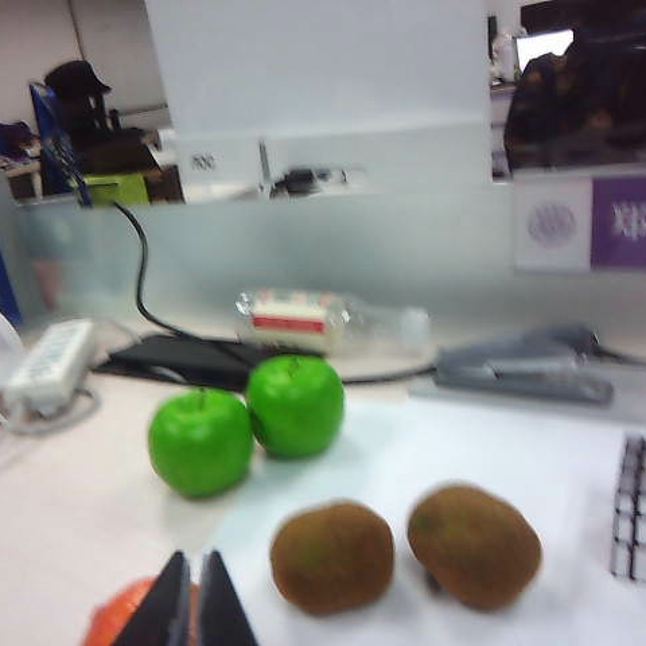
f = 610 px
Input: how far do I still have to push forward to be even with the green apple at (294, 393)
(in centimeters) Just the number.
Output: 29.8
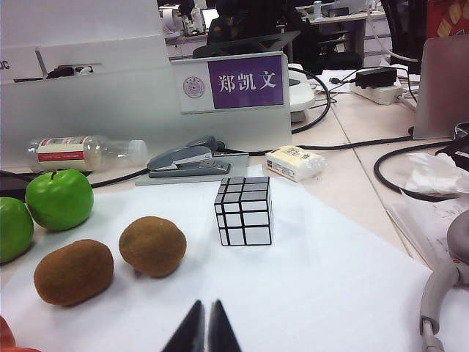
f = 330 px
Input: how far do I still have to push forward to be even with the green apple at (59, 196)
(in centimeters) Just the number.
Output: 27.6
